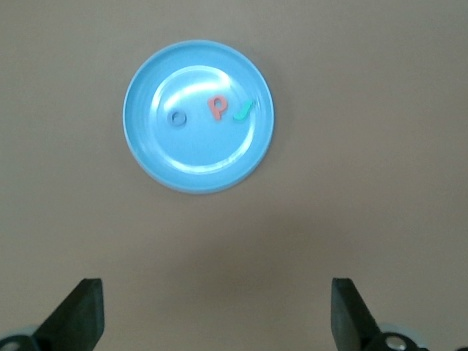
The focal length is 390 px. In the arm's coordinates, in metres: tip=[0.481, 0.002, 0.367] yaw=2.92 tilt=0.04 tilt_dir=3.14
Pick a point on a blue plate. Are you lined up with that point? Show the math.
Blue plate: pixel (198, 103)
Where the gripper would land: (224, 165)
Offset right in the image ≈ -0.034 m
Offset up in the image ≈ 0.085 m
Image right, in the arm's axes = (cos(yaw), sin(yaw)) = (cos(2.92), sin(2.92)) = (-0.976, 0.220)
Image up, in the arm's axes = (-sin(yaw), cos(yaw)) = (-0.220, -0.976)
Move = offset right · image right + offset up · image up = -0.034 · (-0.976, 0.220) + 0.085 · (-0.220, -0.976) = (0.014, -0.090) m
Goal = tip + move = (0.481, 0.002) + (0.014, -0.090) = (0.495, -0.088) m
Length of the move = √(0.014² + (-0.090)²) = 0.091 m
Lined up (within 0.02 m)? 0.091 ≥ 0.02, so no
